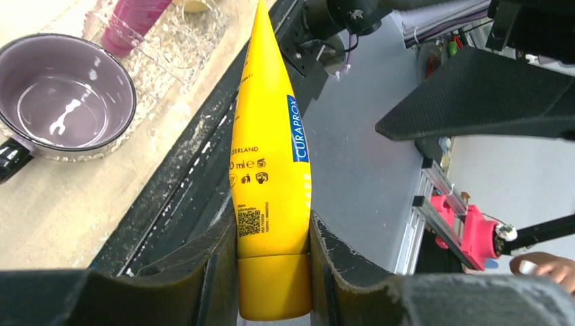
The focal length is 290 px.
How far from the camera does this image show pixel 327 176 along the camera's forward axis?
0.523 m

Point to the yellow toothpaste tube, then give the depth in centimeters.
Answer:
(270,136), 12.4 centimeters

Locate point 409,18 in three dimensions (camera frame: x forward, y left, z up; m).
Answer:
(0.744, -0.304, 0.373)

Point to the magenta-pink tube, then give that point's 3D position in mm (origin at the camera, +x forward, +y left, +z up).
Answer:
(129,24), at (253, 142, 122)

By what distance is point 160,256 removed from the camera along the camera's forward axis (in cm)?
33.4

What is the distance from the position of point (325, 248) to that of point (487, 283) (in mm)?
60

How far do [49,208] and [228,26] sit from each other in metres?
0.314

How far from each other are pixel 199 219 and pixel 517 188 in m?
2.668

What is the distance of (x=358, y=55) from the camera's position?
0.615 m

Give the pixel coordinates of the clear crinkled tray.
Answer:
(186, 47)

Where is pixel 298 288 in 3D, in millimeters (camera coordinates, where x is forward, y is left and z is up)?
(108, -3, -46)

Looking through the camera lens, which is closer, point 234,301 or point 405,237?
point 234,301

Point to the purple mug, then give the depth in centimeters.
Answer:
[64,102], 27.8 centimeters

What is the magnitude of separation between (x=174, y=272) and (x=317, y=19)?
49.4 cm

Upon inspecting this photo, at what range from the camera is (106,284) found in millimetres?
37

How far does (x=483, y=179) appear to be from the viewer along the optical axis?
8.110ft

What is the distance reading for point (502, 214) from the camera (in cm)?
224.1

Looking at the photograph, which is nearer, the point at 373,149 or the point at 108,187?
the point at 108,187

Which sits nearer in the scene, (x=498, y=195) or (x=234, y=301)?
(x=234, y=301)

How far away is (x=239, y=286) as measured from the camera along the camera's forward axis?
110 mm

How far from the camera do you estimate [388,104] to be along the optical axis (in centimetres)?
67.9
